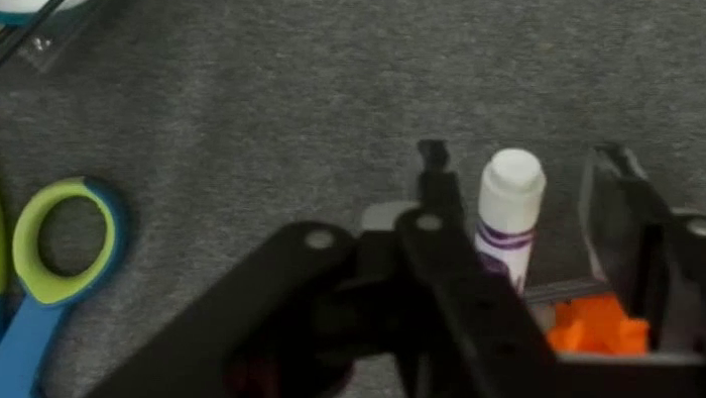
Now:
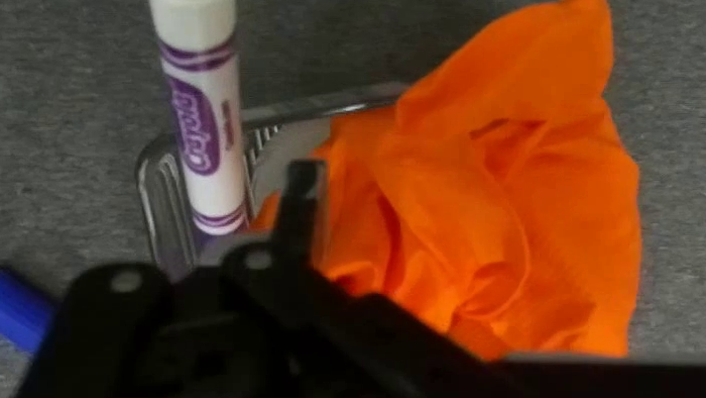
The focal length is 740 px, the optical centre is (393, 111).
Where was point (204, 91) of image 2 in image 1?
[509, 265]
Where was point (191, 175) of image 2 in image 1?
hidden
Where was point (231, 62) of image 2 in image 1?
[528, 246]
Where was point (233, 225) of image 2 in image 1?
hidden
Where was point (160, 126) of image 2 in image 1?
hidden
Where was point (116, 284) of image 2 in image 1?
on the gripper
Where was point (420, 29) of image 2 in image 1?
hidden
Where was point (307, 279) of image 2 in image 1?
on the gripper
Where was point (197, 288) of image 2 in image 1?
on the gripper
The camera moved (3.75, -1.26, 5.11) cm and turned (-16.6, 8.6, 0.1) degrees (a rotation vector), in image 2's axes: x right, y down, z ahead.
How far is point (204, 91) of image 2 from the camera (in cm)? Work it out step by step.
In image 1: (509, 265)
Lens distortion: small
Without the rotation = (509, 265) rotated by (16.6, -8.6, -0.1) degrees = (395, 47)
Shift in x = 395 - 204 = 191 px
Pixels from centre = 395 - 393 = 2 px
Depth = (focal length * move right - pixels from centre * move ahead) / shift = (740 * 3.75 - 2 * 5.11) / 191 = (2775 - 10.22) / 191 = 2764.78 / 191 = 14.5 cm
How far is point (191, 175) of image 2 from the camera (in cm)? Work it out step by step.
In image 1: hidden, so can't triangulate
Estimated depth: about 17.4 cm
